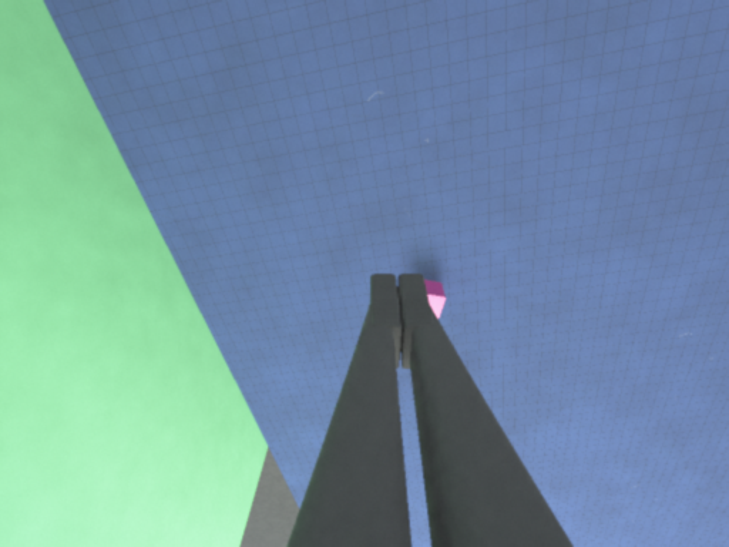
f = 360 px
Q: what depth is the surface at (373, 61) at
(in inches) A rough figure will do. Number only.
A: 10
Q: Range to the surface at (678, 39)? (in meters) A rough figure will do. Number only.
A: 0.25
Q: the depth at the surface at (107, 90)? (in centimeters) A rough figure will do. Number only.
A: 28
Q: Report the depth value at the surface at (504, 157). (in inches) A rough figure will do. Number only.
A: 12
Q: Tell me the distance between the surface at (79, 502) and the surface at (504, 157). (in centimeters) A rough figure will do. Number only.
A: 69
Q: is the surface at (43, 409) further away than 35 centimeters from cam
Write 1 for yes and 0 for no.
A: 1
